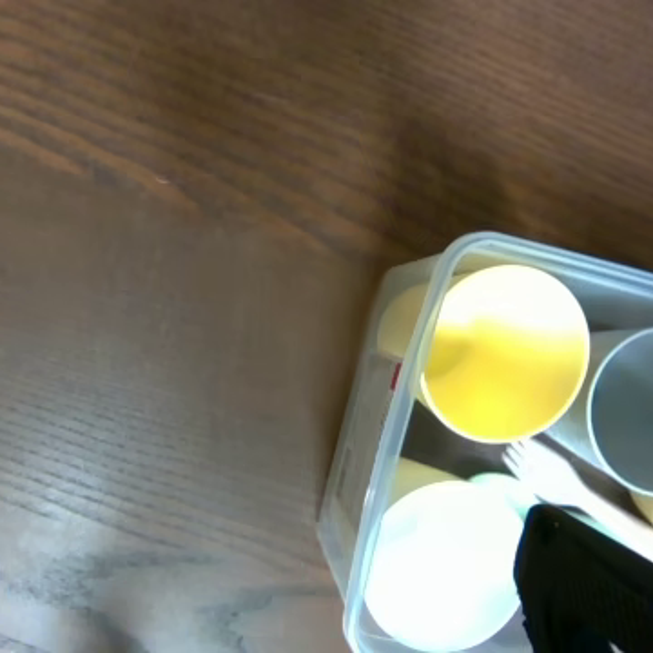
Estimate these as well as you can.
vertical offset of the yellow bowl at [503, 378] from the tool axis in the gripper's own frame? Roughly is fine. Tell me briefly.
The gripper should go 8 centimeters down.

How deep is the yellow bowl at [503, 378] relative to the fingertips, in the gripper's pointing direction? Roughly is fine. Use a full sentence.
The along-axis distance from the fingertips to the yellow bowl at [503, 378] works out to 18 centimeters.

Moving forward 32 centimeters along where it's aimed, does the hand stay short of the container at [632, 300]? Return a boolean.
false

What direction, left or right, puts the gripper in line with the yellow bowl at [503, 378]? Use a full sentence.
For alignment with the yellow bowl at [503, 378], the direction of travel is right.

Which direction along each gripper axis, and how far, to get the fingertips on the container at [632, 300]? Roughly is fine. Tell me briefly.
It's 17 centimeters right, 3 centimeters down and 17 centimeters forward.

